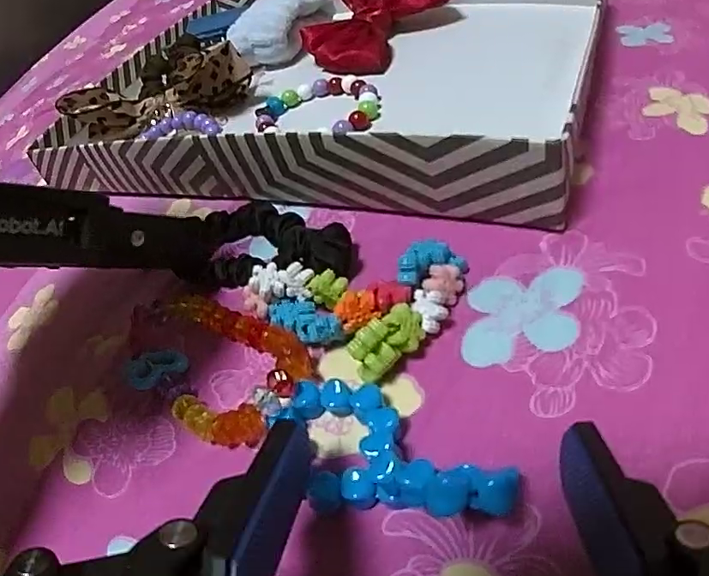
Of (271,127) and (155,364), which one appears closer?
(155,364)

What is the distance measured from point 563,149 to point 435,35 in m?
0.196

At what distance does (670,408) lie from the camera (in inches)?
4.55

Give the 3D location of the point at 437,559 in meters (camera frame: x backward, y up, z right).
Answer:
(-0.111, -0.064, 0.018)

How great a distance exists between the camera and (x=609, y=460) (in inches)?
3.54

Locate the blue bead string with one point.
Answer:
[400, 473]

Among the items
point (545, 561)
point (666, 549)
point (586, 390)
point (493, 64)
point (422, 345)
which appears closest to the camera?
point (666, 549)

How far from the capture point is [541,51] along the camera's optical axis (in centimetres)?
25.3

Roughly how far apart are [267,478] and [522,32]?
28.4cm

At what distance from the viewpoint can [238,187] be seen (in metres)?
0.224

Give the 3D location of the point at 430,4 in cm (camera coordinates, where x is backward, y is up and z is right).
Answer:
(-29.5, 17.9, 4.3)

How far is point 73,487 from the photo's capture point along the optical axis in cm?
15.7

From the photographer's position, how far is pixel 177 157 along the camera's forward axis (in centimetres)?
22.3

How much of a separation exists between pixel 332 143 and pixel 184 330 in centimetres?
8.6

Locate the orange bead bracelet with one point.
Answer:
(246,339)

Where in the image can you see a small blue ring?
[157,370]

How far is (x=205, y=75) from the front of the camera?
28.7 cm

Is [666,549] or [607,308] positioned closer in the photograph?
[666,549]

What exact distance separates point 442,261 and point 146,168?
0.161 meters

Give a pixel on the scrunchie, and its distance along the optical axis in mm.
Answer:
(297, 241), 182 mm

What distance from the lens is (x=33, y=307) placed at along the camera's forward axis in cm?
23.9
